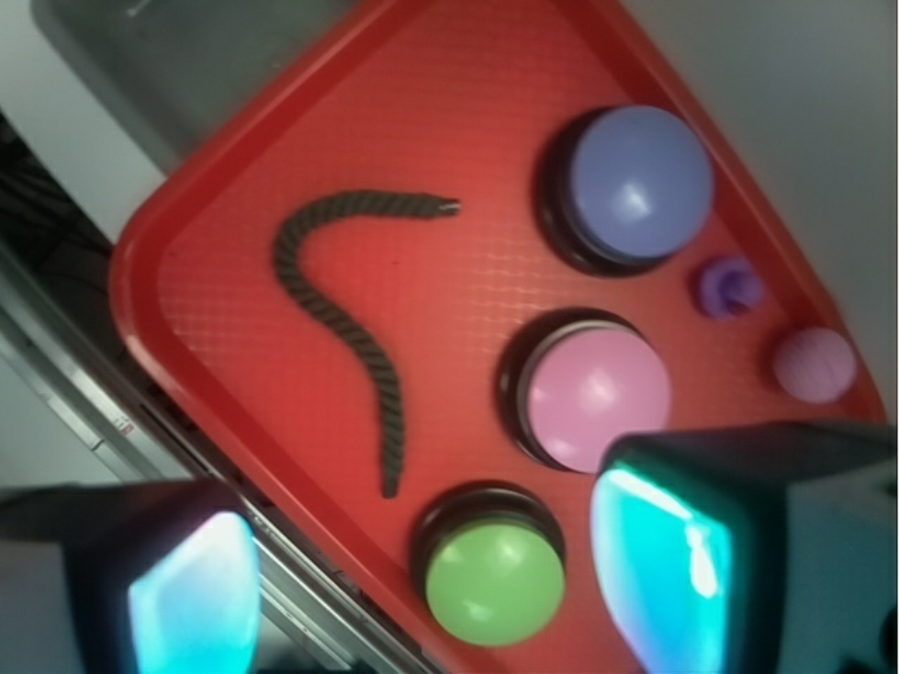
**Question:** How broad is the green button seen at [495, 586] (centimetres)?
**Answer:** The width across the green button seen at [495, 586] works out to 6.9 cm.

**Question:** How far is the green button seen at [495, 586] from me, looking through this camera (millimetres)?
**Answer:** The estimated depth of the green button seen at [495, 586] from the camera is 222 mm.

